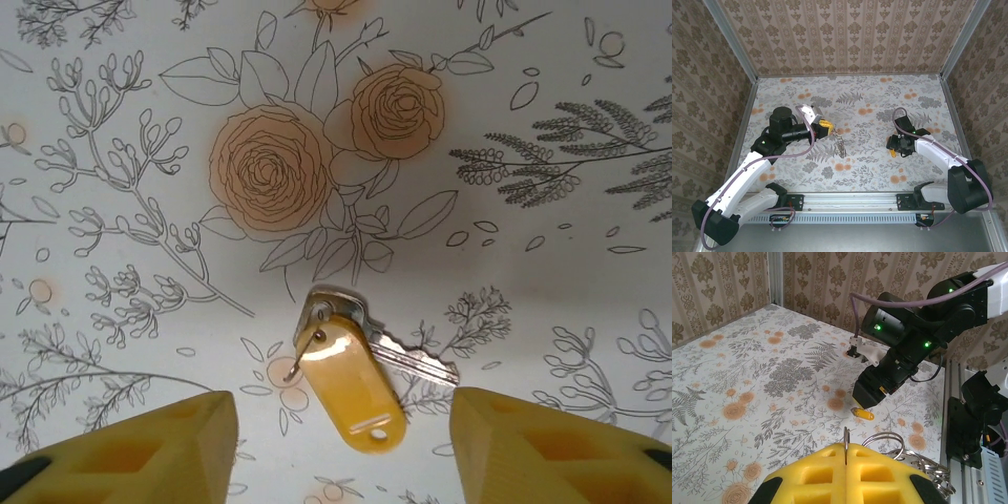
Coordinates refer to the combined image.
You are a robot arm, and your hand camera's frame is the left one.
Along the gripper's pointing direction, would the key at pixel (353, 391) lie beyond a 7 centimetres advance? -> No
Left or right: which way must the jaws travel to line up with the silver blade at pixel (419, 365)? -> The silver blade at pixel (419, 365)? right.
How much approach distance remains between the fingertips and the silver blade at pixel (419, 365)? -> Approximately 3 centimetres.
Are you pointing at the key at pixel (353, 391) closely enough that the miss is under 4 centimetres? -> Yes
